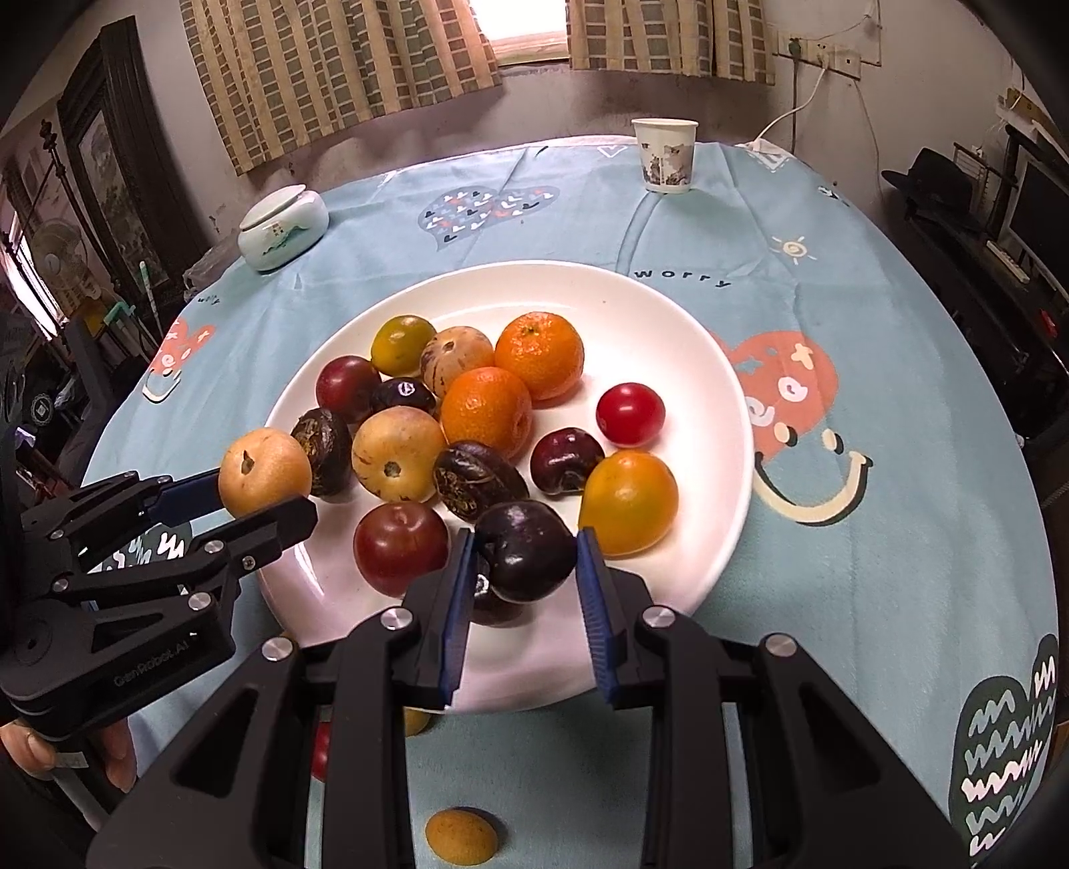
To fit around the dark purple plum at (528,550), the fingers should spread 1.1 inches.
For the yellow-orange tomato at (629,503) versus the red cherry tomato at (630,415), the deeper object is the red cherry tomato.
